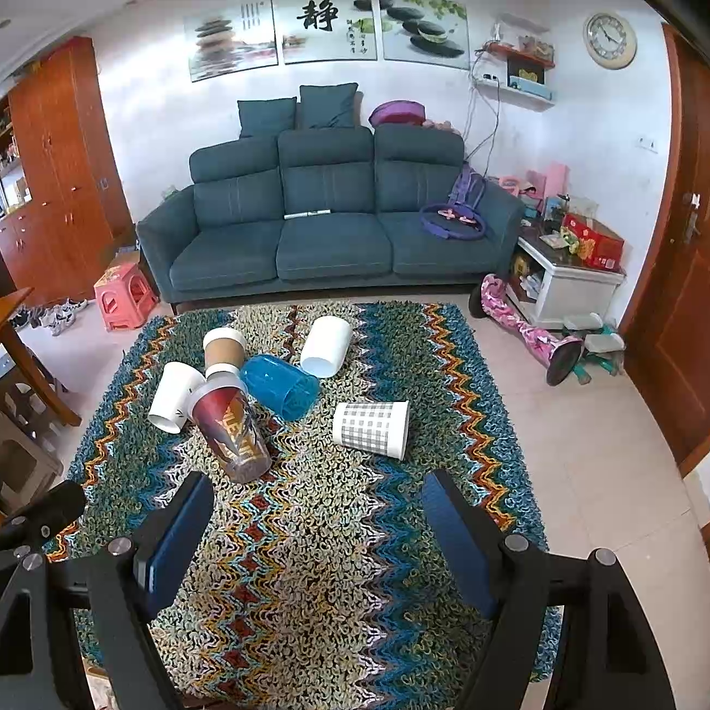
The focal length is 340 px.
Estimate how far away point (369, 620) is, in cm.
26.9
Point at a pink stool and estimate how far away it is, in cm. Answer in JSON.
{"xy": [124, 296], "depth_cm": 171.3}
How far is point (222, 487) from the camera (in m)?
0.39
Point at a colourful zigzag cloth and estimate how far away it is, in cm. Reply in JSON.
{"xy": [318, 592], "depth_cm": 29.5}
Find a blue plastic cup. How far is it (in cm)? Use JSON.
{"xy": [279, 385], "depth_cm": 42.5}
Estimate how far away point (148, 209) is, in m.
2.05
